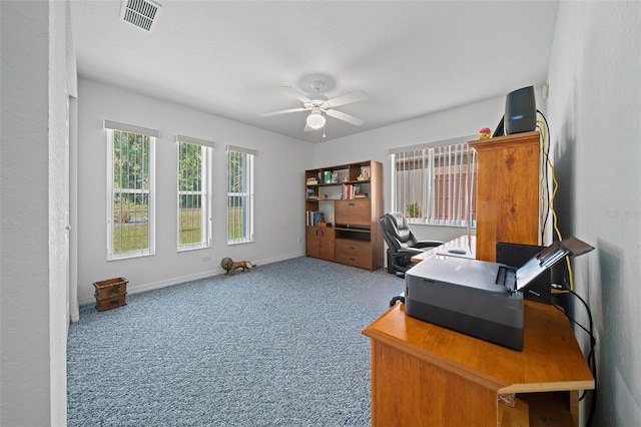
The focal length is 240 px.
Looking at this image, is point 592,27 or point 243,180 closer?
point 592,27

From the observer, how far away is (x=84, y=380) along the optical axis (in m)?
1.62

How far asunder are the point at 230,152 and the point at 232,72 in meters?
1.76

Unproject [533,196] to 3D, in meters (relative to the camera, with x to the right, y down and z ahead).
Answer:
(1.05, -0.08, 1.20)

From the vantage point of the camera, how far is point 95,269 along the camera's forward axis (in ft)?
9.56

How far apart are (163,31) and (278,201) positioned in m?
3.23

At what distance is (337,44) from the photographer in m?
2.17

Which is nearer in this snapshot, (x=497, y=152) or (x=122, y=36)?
(x=497, y=152)

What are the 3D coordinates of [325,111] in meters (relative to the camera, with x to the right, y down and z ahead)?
(0.06, -1.26, 3.04)

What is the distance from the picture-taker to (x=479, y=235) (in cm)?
136

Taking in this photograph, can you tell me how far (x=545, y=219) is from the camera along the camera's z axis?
170 cm

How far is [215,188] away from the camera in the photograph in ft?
13.0

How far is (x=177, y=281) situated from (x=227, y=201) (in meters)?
1.40

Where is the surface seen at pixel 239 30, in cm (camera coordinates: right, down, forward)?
(-66, -150, 201)

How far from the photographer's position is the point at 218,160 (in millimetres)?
3980

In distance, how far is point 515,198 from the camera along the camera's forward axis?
1249mm

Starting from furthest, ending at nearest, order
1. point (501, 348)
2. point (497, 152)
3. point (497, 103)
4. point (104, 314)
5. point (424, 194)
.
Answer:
point (424, 194) > point (497, 103) > point (104, 314) > point (497, 152) > point (501, 348)

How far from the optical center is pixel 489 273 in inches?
38.6

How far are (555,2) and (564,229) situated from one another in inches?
64.2

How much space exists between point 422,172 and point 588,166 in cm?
326

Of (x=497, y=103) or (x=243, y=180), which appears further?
(x=243, y=180)

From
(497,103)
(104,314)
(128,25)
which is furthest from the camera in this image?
(497,103)

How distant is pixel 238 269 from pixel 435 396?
3.91 metres
